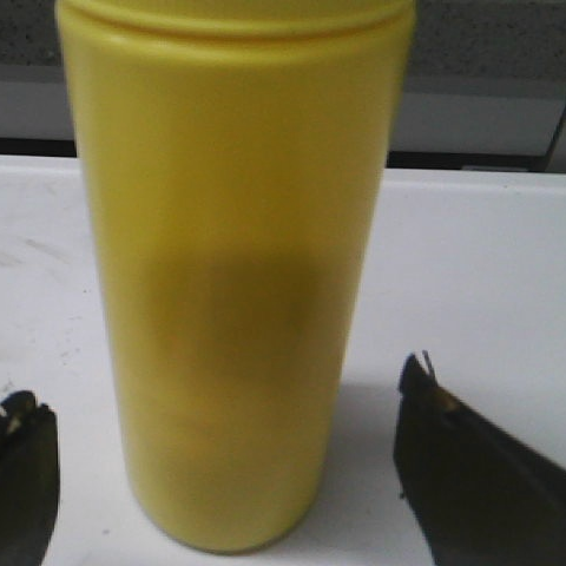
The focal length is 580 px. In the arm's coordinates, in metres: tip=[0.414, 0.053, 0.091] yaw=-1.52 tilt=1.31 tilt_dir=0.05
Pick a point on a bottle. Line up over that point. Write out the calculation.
Bottle: pixel (234, 118)
Spot straight below the gripper: below the picture
Offset right in the picture ≈ 0.001 m
Offset up in the picture ≈ 0.009 m
Picture right, in the arm's axes = (cos(yaw), sin(yaw)) = (cos(-1.52), sin(-1.52)) = (0.051, -0.999)
Picture up, in the arm's axes = (-sin(yaw), cos(yaw)) = (0.999, 0.051)
Move = offset right · picture right + offset up · picture up = 0.001 · (0.051, -0.999) + 0.009 · (0.999, 0.051) = (0.009, -0.001) m
Goal = tip + move = (0.414, 0.053) + (0.009, -0.001) = (0.423, 0.052) m
Length of the move = √(0.009² + (-0.001)²) = 0.009 m
Lined up already (within 0.02 m)? 0.009 < 0.02, so yes
